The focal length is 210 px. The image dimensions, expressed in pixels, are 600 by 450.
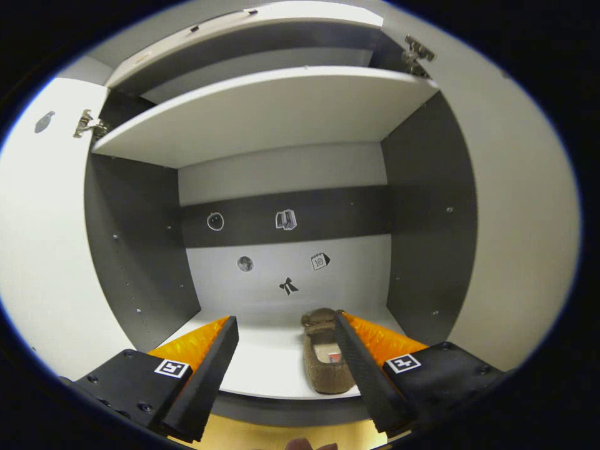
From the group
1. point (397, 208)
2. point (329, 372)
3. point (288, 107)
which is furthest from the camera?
point (397, 208)

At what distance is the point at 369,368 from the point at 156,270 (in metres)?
0.417

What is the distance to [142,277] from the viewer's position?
0.277 m

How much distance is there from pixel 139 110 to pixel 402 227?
0.598 m

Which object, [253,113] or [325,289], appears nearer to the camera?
[253,113]

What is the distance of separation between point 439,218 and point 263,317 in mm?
448

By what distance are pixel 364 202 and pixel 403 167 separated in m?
0.135

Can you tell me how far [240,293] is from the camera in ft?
1.498

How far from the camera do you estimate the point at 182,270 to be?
1.382 ft

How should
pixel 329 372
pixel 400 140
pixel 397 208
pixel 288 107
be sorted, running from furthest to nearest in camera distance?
1. pixel 397 208
2. pixel 400 140
3. pixel 288 107
4. pixel 329 372

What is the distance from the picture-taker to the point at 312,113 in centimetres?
24.8

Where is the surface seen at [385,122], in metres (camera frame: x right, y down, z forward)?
(0.151, -0.198, 0.277)

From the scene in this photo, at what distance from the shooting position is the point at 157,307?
298mm

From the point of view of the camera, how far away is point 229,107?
0.195 metres

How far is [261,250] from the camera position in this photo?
445 millimetres

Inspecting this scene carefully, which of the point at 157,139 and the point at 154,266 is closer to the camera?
the point at 157,139

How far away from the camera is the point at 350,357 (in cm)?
9.3

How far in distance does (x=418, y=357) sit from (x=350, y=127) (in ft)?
1.195

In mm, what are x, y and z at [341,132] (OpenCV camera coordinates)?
(82, -196, 335)

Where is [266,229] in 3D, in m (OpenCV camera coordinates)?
(-0.074, 0.012, 0.440)

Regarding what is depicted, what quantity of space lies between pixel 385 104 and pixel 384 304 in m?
0.482

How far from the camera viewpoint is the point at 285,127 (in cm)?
29.4

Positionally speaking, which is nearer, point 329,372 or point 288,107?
point 329,372
